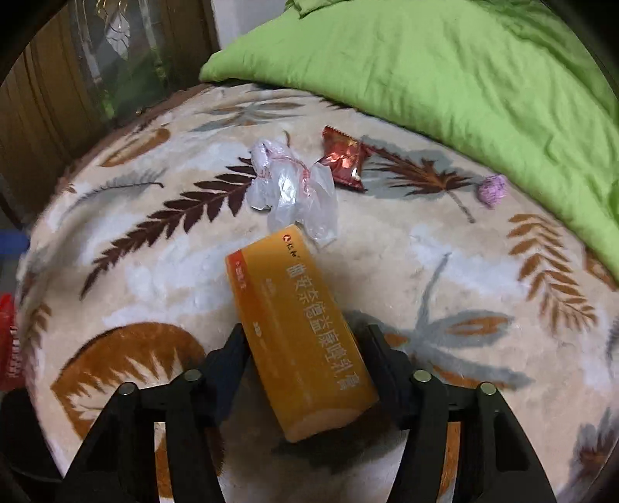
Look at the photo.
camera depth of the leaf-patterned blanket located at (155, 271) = 14.9 centimetres
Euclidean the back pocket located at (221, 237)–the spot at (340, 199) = not in view
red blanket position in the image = not in frame
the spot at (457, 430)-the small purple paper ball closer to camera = the spot at (457, 430)
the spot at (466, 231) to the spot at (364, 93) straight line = 24.1 centimetres
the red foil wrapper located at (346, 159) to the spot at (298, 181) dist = 6.9 centimetres
